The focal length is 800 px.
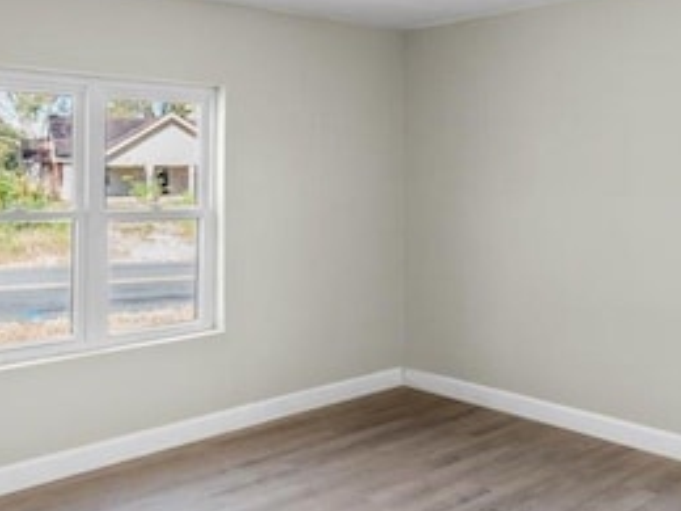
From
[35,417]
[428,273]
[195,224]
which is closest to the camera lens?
[35,417]

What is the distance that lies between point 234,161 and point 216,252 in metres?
0.56

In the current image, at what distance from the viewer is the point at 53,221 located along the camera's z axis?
402 cm

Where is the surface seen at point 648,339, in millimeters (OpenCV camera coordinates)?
(1664, 438, 4528)

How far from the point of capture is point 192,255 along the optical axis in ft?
15.3

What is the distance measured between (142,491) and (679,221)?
10.1ft

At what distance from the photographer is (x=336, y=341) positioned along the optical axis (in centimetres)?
539

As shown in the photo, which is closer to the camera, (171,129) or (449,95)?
(171,129)

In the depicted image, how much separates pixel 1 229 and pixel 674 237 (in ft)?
11.5

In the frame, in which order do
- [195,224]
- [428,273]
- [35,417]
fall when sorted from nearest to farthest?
[35,417] < [195,224] < [428,273]

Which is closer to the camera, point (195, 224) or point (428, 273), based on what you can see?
point (195, 224)

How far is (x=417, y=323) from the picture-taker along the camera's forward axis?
5.71 meters

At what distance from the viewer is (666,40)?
4.31m

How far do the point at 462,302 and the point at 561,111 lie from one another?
1.41 metres

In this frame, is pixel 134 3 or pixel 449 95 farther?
pixel 449 95

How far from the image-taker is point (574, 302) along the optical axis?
483 centimetres

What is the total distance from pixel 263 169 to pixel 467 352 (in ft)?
6.01

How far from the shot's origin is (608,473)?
4218 mm

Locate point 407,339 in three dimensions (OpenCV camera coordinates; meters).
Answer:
(0.46, 0.58, 5.79)

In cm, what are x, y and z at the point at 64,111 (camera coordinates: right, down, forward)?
(-145, -76, 402)

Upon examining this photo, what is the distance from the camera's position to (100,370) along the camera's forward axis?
4.16 meters

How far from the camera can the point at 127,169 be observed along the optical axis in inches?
169

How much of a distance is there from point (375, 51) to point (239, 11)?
1164 mm
